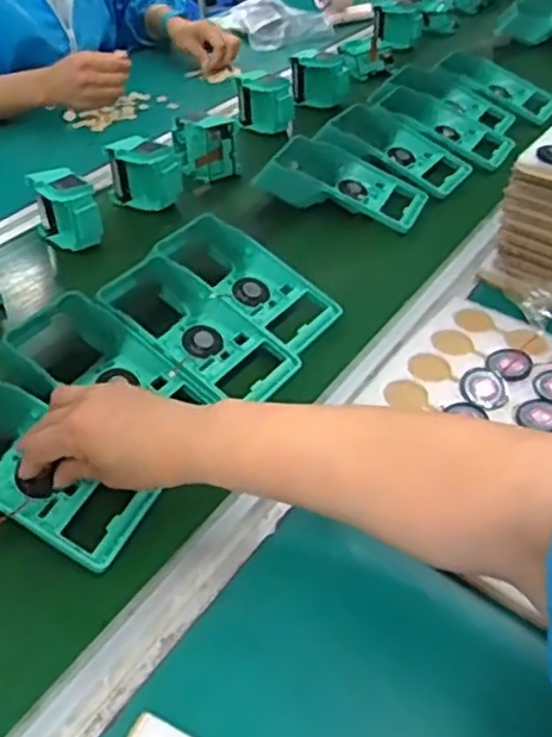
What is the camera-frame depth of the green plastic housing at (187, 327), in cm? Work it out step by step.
Edge pixels: (122, 275), (273, 395)
Real size across the view: about 16.7 cm
Size in the image = sqrt((273 - 122)^2 + (395 - 275)^2) = 193 px
Focal length: about 720 px
Depth = focal length * real size / size in the image = 720 * 16.7 / 193 = 62.3 cm
